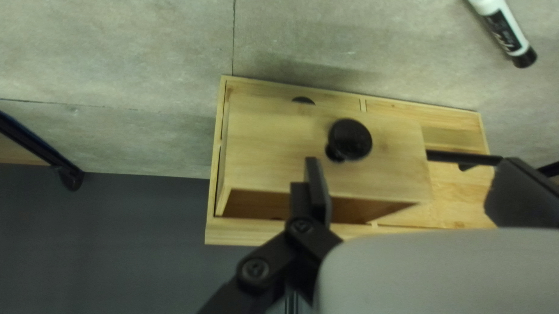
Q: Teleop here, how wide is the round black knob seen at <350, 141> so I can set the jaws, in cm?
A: 3 cm.
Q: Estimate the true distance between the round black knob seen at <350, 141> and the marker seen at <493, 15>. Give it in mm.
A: 150 mm.
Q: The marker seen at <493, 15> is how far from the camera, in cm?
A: 24 cm.
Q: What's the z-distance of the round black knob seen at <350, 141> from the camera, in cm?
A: 21 cm.
